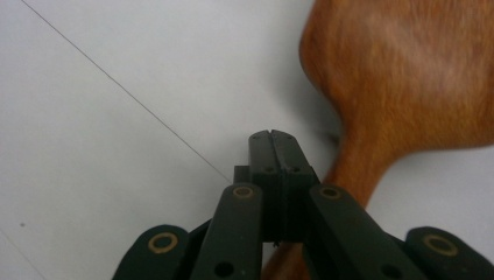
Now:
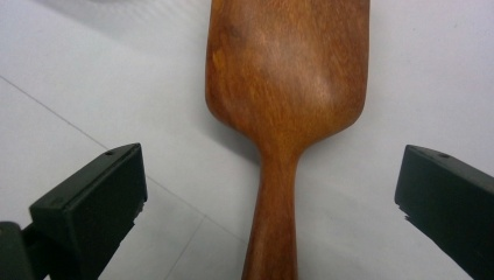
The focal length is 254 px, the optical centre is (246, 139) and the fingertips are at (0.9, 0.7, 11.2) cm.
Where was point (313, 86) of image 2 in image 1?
[467, 74]
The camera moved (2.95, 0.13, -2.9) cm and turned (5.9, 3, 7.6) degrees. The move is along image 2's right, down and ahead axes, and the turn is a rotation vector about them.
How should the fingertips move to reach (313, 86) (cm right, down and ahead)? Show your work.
Same point in image 1: (467, 74)
Lens distortion: small
Without the rotation = (467, 74) rotated by (-5.9, -3, -7.6) degrees = (432, 78)
Shift in x = 432 − 313 = 119 px
Pixels from centre = 432 − 246 = 186 px
Depth = (focal length × move right − pixels from centre × move ahead) ÷ shift = (254 × 2.95 − 186 × (-2.9)) ÷ 119 = (749.3 − (-539.4)) ÷ 119 = 1288.7 ÷ 119 = 10.8 cm
Right of the camera = (x − centre x) × depth ÷ focal length = (313 − 246) × 10.8 ÷ 254 = 2.8 cm
Down from the camera = (y − centre y) × depth ÷ focal length = (86 − 139) × 10.8 ÷ 254 = -2.3 cm
From the fingertips = (right, down, depth) − fingertips = (2.8, -2.3, 10.8) − (0.9, 0.7, 11.2) = (1.9, -3.0, -0.4) cm
If I closed now, would that point be between the fingertips? no
